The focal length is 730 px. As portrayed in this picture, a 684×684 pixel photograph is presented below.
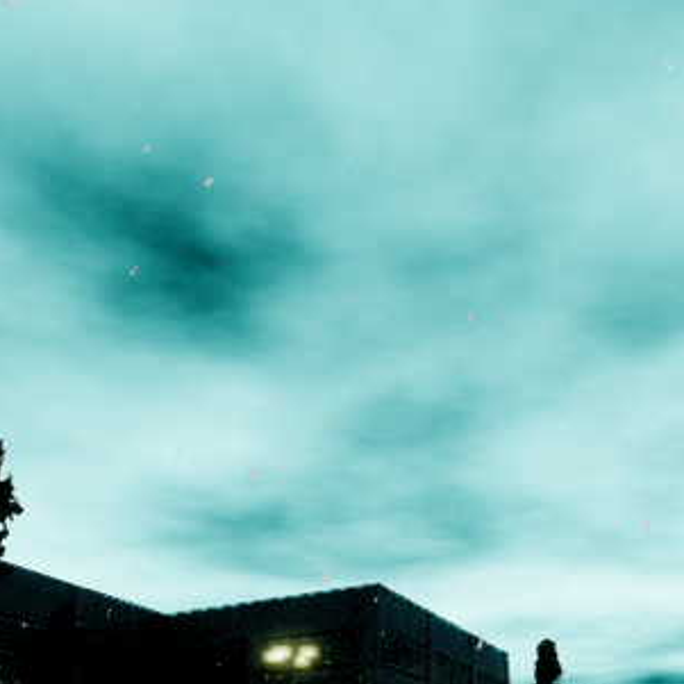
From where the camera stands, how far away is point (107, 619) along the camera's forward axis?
168ft

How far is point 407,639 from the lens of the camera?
50.2 meters

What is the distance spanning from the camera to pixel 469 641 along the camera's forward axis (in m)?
59.0

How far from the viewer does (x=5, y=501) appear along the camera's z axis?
29403 millimetres

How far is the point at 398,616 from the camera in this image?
163ft

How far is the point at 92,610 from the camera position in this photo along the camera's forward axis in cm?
5034

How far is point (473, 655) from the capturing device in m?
58.8

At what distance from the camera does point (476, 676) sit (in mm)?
58316
